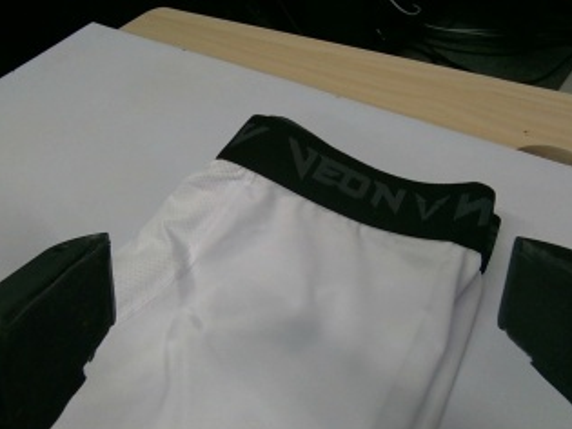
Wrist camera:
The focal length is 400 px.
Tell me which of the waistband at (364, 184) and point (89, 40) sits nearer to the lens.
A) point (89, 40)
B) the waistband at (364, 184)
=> B
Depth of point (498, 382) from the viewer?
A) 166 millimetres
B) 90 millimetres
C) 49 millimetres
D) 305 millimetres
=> A
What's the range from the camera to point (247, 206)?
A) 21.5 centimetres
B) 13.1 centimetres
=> A
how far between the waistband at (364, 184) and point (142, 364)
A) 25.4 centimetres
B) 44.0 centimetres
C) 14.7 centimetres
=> C
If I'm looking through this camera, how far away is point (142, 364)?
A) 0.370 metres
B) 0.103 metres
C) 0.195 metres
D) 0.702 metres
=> C
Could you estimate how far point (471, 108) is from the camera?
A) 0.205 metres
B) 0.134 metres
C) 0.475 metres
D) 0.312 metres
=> D
